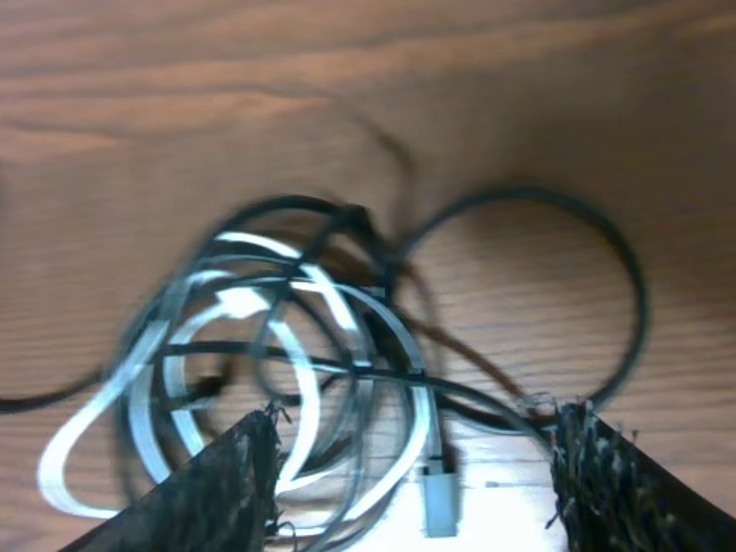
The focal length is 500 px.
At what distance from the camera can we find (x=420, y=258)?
0.21m

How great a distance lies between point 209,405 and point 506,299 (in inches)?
5.55

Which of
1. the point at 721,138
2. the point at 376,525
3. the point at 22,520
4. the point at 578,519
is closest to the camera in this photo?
the point at 578,519

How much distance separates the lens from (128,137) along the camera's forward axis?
25.0 centimetres

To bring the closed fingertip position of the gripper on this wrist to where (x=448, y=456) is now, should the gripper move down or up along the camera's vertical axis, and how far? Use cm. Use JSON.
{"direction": "down", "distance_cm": 3.9}

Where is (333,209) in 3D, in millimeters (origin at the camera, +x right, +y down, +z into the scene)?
(-14, -29, 218)

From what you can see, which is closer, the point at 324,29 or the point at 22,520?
the point at 324,29

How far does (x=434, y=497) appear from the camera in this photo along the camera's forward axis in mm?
192

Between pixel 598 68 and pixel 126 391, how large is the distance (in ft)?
0.80

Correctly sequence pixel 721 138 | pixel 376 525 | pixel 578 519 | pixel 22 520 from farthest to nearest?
1. pixel 22 520
2. pixel 376 525
3. pixel 721 138
4. pixel 578 519

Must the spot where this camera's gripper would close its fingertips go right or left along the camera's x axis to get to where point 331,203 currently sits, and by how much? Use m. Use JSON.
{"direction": "left", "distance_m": 0.022}

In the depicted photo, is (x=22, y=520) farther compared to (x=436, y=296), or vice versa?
(x=22, y=520)

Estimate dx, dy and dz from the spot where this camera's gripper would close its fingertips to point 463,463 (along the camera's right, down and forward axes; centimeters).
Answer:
(3.2, 4.2, 10.4)

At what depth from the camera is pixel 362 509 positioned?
0.20 m

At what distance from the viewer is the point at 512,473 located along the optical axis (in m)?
0.19

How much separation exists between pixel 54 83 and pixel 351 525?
260mm

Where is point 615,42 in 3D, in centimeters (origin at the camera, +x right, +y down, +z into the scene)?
(9.8, -9.3, 18.9)

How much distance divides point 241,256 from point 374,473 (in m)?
0.11

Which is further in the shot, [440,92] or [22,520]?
[22,520]

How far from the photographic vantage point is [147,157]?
9.70 inches

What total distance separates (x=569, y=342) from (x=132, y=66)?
9.48 inches

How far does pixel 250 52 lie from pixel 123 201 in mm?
94

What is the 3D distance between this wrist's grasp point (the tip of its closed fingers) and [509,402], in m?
0.11

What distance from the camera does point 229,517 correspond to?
3.12 inches

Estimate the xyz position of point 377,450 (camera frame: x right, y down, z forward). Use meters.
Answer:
(0.005, 0.073, 0.209)

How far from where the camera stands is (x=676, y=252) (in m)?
0.18

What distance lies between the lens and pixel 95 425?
249 mm
